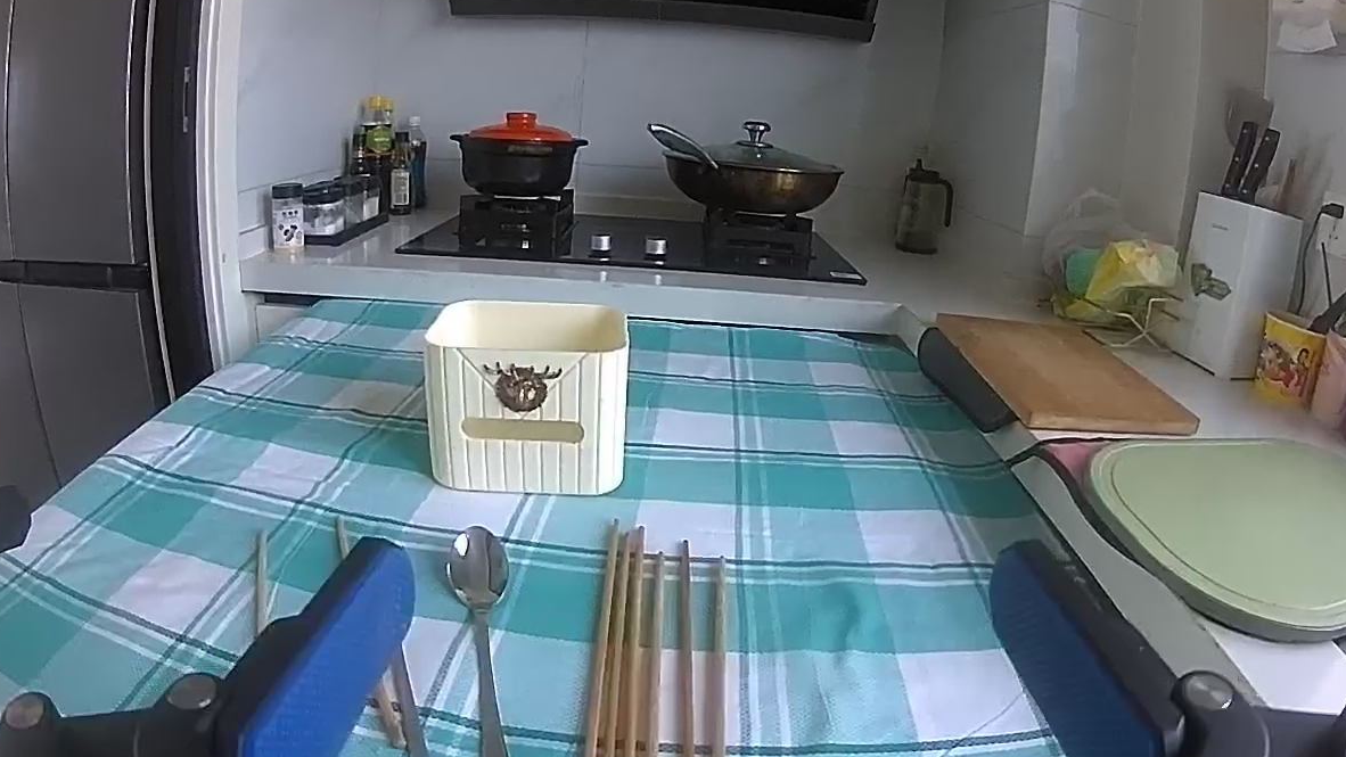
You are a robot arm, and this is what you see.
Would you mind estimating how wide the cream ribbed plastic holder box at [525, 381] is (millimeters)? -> Maybe 156mm.
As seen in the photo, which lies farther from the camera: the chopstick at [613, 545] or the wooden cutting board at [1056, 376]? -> The wooden cutting board lies farther out.
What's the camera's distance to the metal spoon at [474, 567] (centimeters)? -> Around 42.2cm.
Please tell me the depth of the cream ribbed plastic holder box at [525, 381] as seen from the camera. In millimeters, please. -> Its depth is about 510mm.
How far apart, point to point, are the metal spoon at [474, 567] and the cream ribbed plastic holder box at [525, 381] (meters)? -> My estimate is 0.147m.
